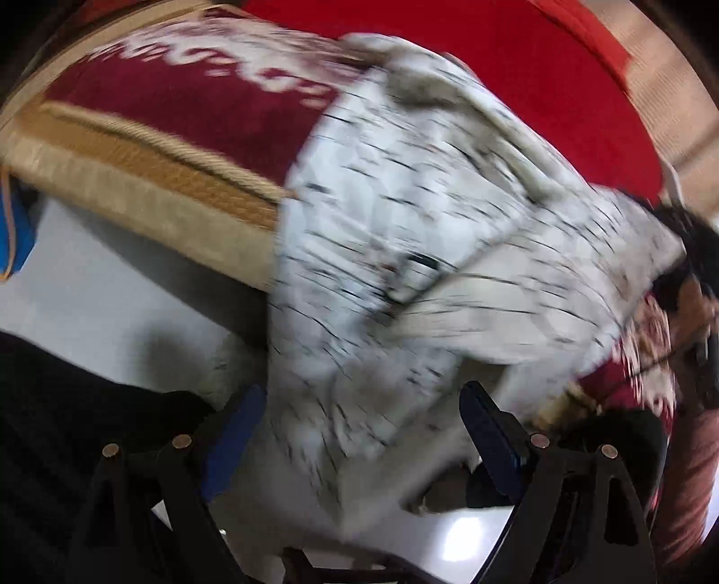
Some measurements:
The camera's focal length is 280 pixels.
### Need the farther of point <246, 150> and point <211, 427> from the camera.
Point <246, 150>

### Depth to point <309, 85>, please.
17.6 centimeters

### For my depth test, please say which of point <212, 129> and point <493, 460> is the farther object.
Point <212, 129>

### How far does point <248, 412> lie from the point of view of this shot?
9.0 centimeters

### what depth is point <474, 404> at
9.0 centimeters

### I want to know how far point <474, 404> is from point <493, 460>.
2.4 centimeters

